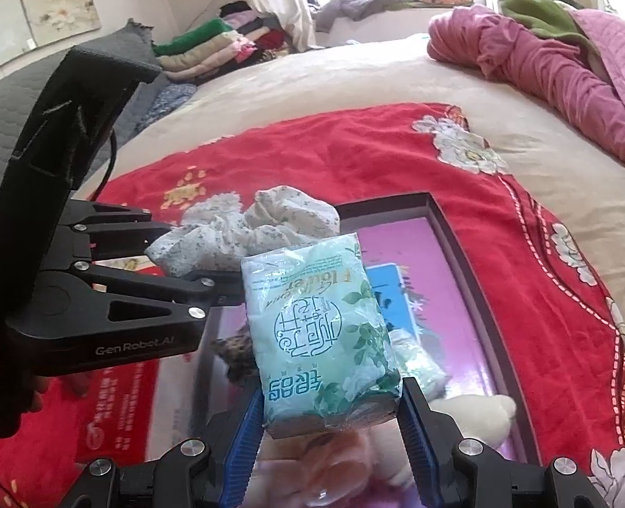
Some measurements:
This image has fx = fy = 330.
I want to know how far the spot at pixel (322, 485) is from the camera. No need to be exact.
13 centimetres
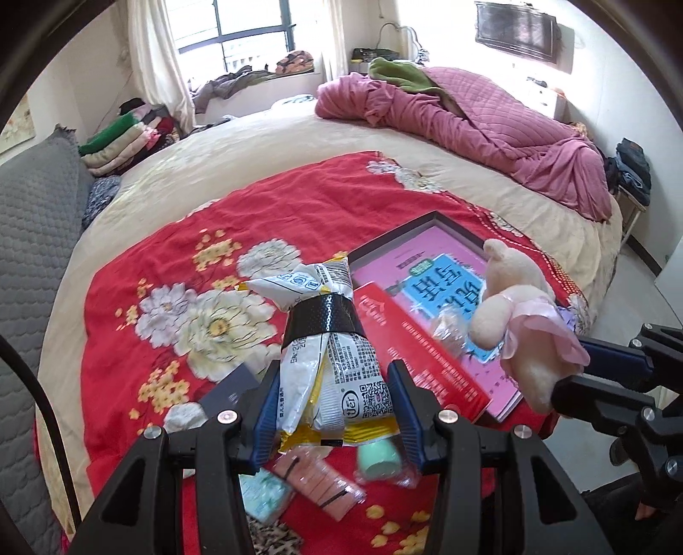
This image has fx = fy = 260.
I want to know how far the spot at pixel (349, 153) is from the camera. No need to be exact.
68 centimetres
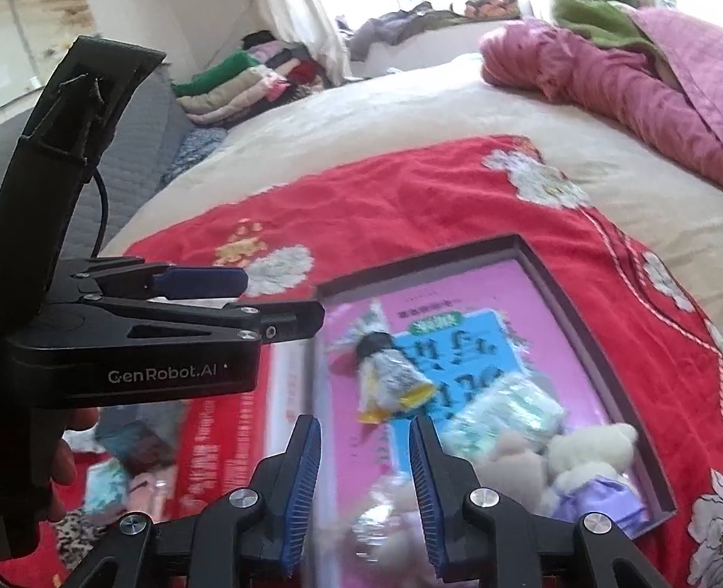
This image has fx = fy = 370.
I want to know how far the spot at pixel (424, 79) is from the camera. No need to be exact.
131 centimetres
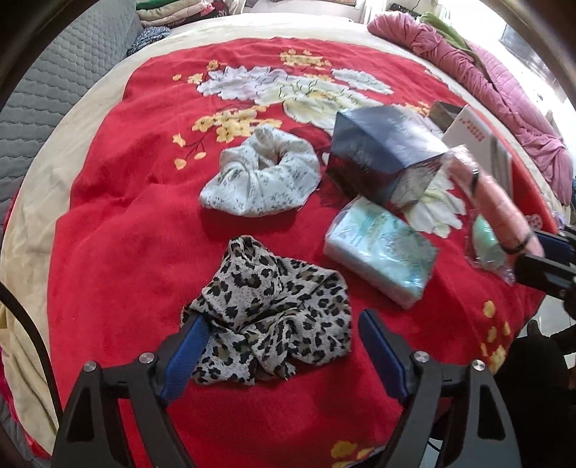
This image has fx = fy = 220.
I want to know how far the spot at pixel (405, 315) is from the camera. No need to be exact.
14 centimetres
